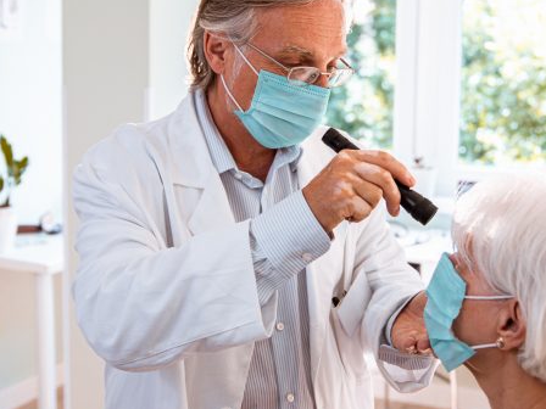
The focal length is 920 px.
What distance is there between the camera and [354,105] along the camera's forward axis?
430 centimetres

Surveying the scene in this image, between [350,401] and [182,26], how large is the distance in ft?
5.34

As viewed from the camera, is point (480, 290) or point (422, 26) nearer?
point (480, 290)

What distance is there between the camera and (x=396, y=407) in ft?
13.5

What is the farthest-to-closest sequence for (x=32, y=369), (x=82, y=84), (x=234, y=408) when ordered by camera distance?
(x=32, y=369) → (x=82, y=84) → (x=234, y=408)

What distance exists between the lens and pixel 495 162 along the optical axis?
13.2 ft

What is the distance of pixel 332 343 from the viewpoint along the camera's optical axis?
1.56 meters

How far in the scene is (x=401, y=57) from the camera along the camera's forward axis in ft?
13.2

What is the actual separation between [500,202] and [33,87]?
10.5 feet

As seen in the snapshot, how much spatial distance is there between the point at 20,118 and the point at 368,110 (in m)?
1.57

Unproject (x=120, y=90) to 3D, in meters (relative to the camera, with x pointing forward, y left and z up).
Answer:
(2.81, 0.47, 0.35)

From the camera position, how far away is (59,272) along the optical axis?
11.5ft

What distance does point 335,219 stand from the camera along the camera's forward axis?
121 cm

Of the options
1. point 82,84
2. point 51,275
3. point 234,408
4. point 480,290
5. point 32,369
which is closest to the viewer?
point 480,290

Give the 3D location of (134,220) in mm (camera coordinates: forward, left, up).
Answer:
(1443, 214, -24)

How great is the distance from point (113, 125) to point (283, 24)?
1463 mm

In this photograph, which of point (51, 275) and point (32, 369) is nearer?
point (51, 275)

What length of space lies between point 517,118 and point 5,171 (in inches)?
86.8

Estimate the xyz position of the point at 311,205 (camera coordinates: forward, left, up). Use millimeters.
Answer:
(1216, -51, 0)

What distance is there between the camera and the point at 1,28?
12.5 feet

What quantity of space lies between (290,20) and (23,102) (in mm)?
2788

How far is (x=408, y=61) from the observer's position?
4027mm
